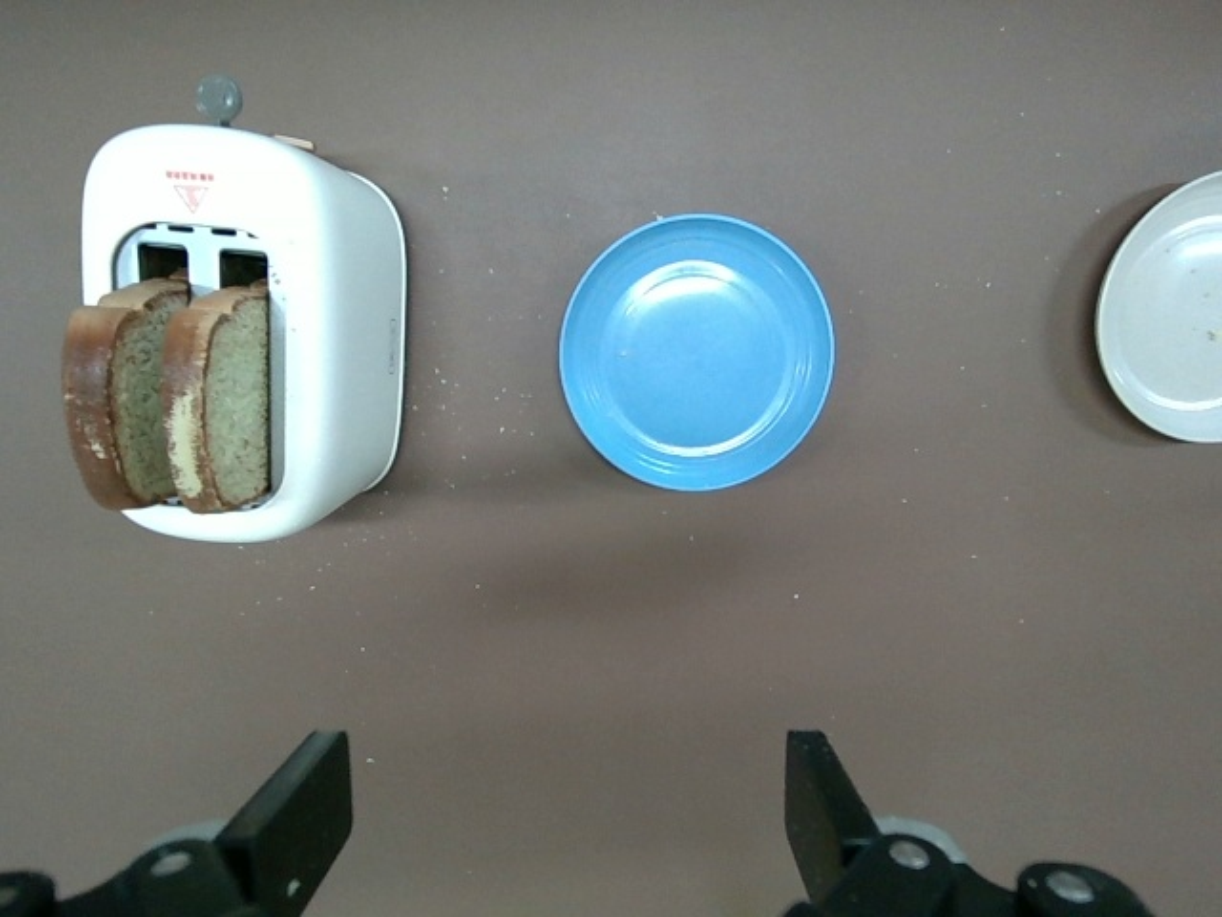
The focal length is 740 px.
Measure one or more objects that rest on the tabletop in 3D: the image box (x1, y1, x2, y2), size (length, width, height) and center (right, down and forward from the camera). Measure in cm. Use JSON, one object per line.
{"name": "blue plate", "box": [559, 214, 834, 491], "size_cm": [19.3, 19.3, 2.2], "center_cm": [6.2, -7.5, 54.6]}

